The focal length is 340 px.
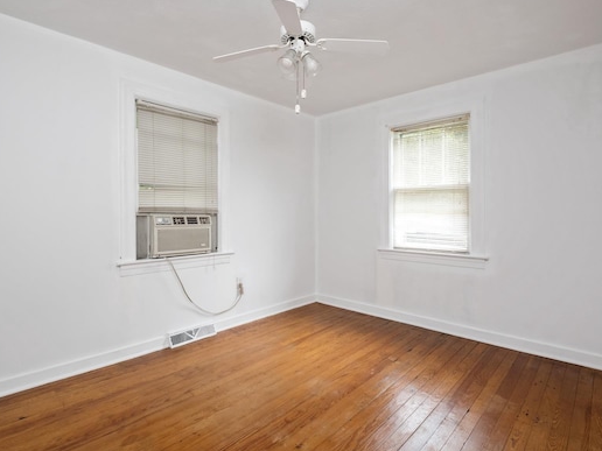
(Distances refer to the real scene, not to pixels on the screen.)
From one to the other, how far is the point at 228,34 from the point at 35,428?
9.33 ft

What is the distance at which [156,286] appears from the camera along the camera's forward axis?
3114mm

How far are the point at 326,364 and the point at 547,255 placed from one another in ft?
6.96

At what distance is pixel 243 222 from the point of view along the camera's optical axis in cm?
385

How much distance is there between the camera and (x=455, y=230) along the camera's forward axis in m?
3.61

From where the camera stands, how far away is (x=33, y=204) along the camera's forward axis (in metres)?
2.42

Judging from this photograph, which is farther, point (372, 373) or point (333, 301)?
point (333, 301)

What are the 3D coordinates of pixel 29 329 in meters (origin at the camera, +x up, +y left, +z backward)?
(-0.74, 1.94, -2.43)

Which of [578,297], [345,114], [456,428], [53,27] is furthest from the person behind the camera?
[345,114]

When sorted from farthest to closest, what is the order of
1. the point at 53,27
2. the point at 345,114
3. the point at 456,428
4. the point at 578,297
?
1. the point at 345,114
2. the point at 578,297
3. the point at 53,27
4. the point at 456,428

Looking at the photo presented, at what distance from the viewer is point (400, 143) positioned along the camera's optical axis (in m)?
3.99

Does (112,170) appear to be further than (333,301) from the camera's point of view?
No

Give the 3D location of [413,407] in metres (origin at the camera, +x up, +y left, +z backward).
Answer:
(-1.17, -0.72, -2.24)

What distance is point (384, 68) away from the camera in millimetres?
3107

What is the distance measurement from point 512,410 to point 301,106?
357 centimetres

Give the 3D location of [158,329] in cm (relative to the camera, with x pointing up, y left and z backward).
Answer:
(-95, 131, -313)

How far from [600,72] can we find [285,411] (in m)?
3.47

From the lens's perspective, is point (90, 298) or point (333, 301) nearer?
point (90, 298)

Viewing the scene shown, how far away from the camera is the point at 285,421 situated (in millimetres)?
2083

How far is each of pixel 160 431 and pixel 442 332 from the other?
2.79m

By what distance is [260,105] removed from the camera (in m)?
4.00

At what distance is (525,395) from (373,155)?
2.74 metres

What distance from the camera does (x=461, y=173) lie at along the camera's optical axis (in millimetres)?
3527
